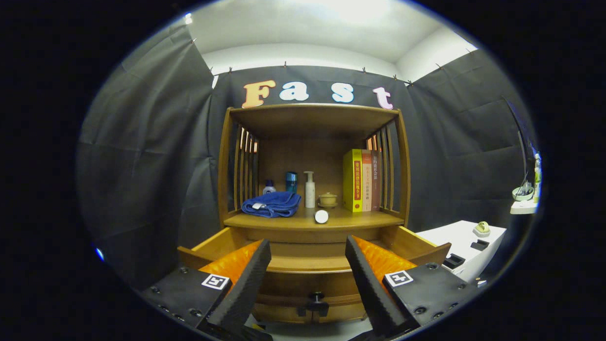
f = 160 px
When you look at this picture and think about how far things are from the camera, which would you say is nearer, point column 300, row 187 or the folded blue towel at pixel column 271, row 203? The folded blue towel at pixel column 271, row 203.
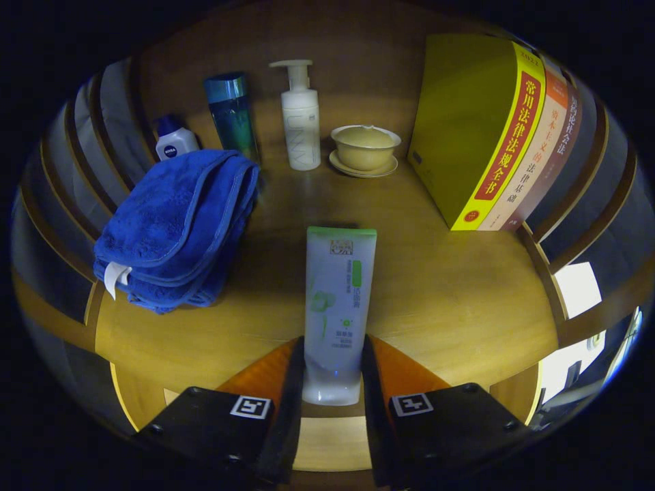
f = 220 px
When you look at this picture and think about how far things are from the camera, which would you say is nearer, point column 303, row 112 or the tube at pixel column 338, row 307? The tube at pixel column 338, row 307.
